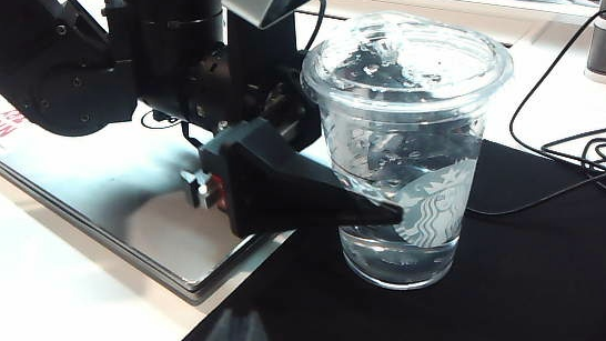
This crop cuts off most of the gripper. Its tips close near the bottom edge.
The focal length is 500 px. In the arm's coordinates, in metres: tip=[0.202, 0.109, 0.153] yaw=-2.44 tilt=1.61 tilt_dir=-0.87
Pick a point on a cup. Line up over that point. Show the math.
Cup: pixel (402, 84)
Going straight down, the gripper lands: below the picture
Offset right in the picture ≈ 0.052 m
Offset up in the picture ≈ 0.128 m
Picture right, in the arm's axes = (cos(yaw), sin(yaw)) = (cos(-2.44), sin(-2.44)) = (-0.764, -0.645)
Picture up, in the arm's axes = (-sin(yaw), cos(yaw)) = (0.645, -0.764)
Move = offset right · picture right + offset up · picture up = 0.052 · (-0.764, -0.645) + 0.128 · (0.645, -0.764) = (0.043, -0.131) m
Goal = tip + move = (0.202, 0.109) + (0.043, -0.131) = (0.245, -0.022) m
Distance to move = √(0.043² + (-0.131)²) = 0.138 m
Lined up already (within 0.02 m)? 0.138 ≥ 0.02, so no
